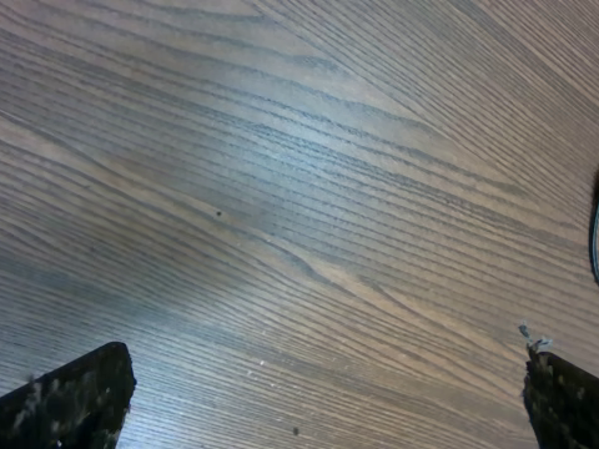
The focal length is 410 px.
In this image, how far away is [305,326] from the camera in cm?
29.1

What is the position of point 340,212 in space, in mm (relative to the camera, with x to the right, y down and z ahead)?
(29, -8, 283)

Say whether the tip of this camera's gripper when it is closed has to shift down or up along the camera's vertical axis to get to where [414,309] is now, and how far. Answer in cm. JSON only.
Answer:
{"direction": "down", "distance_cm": 3.3}

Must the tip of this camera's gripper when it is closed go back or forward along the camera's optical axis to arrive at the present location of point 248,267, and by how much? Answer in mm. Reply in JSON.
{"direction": "forward", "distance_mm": 179}

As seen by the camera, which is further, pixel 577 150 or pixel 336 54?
pixel 577 150

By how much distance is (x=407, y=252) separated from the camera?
30.1 centimetres

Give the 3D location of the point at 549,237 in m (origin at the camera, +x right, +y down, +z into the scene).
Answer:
(0.217, 0.011, 0.332)

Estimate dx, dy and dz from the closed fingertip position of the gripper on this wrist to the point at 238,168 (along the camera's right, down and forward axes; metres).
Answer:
(-0.045, -0.069, 0.167)

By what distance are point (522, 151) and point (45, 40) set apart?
12.90 inches

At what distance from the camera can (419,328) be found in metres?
0.316

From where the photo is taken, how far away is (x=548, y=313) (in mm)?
346

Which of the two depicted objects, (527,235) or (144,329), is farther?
(527,235)

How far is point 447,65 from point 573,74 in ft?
0.394

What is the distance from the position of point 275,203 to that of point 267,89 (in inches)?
2.87

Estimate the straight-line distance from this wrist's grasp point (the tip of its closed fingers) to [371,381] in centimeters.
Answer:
24.0

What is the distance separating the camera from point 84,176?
9.56 inches

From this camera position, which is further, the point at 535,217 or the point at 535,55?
the point at 535,217

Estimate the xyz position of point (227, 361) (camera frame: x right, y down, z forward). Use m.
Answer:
(-0.048, 0.094, 0.282)

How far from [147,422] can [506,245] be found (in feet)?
0.977

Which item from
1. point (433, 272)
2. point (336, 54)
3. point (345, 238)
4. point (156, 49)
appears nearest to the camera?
point (156, 49)

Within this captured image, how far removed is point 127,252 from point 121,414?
173 mm

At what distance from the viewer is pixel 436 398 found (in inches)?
13.04

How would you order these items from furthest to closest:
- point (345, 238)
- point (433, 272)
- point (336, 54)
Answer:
point (433, 272) → point (345, 238) → point (336, 54)

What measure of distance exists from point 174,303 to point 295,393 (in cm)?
11.1

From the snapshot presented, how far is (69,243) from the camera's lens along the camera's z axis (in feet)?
0.811

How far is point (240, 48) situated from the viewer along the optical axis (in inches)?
9.85

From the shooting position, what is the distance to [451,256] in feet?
1.021
